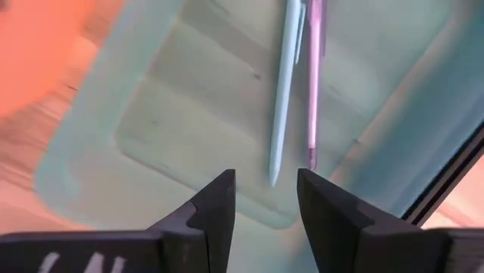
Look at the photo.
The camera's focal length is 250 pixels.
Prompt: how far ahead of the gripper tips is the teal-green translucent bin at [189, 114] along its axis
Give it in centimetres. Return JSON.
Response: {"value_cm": 8.0}

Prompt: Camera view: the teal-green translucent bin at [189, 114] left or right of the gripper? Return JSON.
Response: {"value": "left"}

